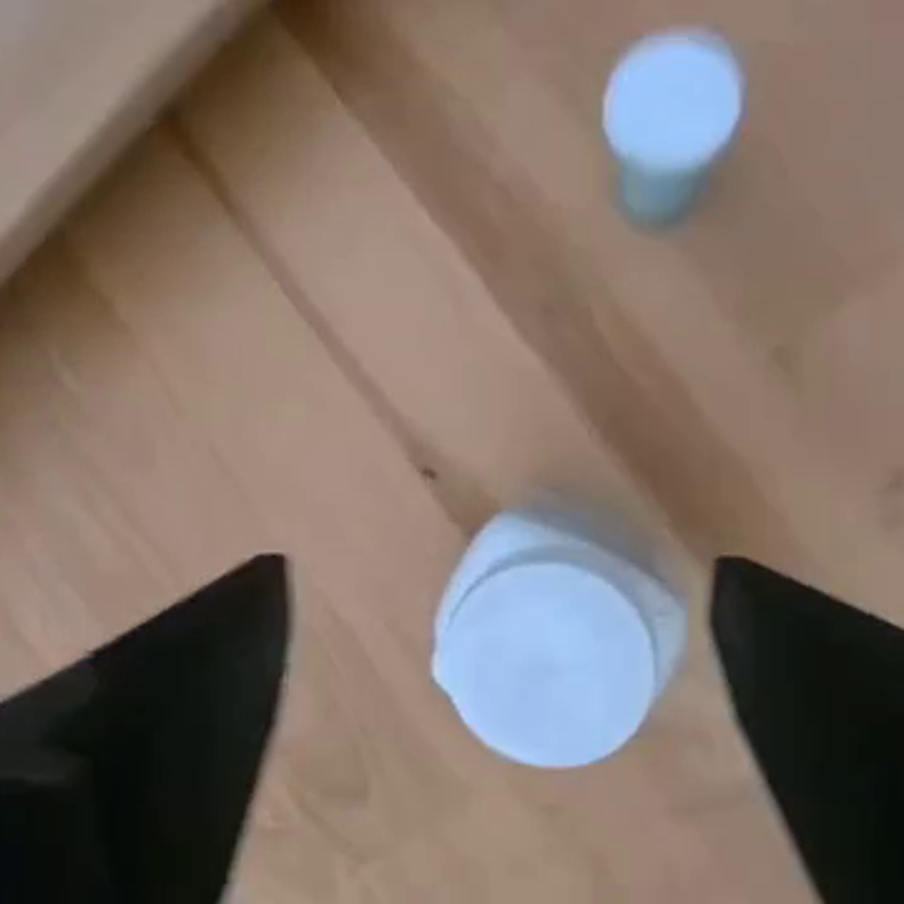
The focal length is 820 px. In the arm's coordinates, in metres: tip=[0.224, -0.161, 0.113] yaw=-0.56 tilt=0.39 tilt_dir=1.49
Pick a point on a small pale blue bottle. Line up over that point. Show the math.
Small pale blue bottle: pixel (671, 114)
Going straight down, the gripper lands at: (531, 558)
Offset right in the picture ≈ 0.027 m
Offset up in the picture ≈ 0.087 m
Picture right, in the arm's axes = (cos(yaw), sin(yaw)) = (cos(-0.56), sin(-0.56)) = (0.847, -0.531)
Picture up, in the arm's axes = (-sin(yaw), cos(yaw)) = (0.531, 0.847)
Move = offset right × picture right + offset up × picture up = 0.027 × (0.847, -0.531) + 0.087 × (0.531, 0.847) = (0.069, 0.059) m
New position = tip + move = (0.224, -0.161) + (0.069, 0.059) = (0.293, -0.102) m
Length of the move = √(0.069² + 0.059²) = 0.091 m
Lined up already (within 0.02 m)? 0.091 ≥ 0.02, so no
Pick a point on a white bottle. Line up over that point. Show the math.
White bottle: pixel (551, 659)
Going straight down, the gripper lands at: (531, 558)
Offset right in the picture ≈ 0.003 m
Offset up in the picture ≈ -0.018 m
Picture right, in the arm's axes = (cos(yaw), sin(yaw)) = (cos(-0.56), sin(-0.56)) = (0.847, -0.531)
Picture up, in the arm's axes = (-sin(yaw), cos(yaw)) = (0.531, 0.847)
Move = offset right × picture right + offset up × picture up = 0.003 × (0.847, -0.531) + (-0.018) × (0.531, 0.847) = (-0.007, -0.017) m
New position = tip + move = (0.224, -0.161) + (-0.007, -0.017) = (0.217, -0.178) m
Length of the move = √((-0.007)² + (-0.017)²) = 0.018 m
Lined up already (within 0.02 m)? 0.018 < 0.02, so yes
